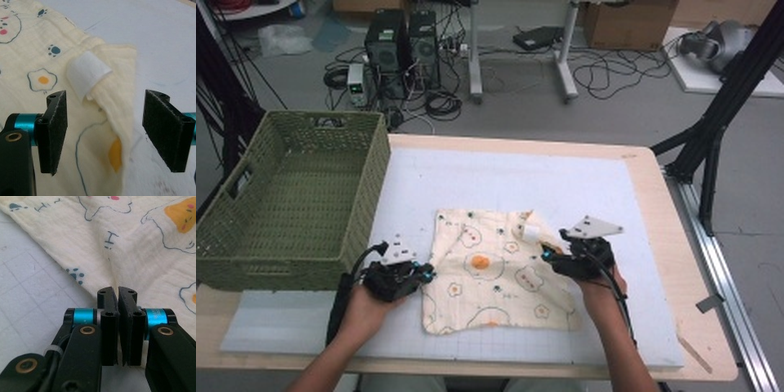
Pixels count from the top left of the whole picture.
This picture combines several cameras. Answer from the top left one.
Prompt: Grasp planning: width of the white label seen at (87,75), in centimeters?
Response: 3.7 cm

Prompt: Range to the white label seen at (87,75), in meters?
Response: 0.166 m

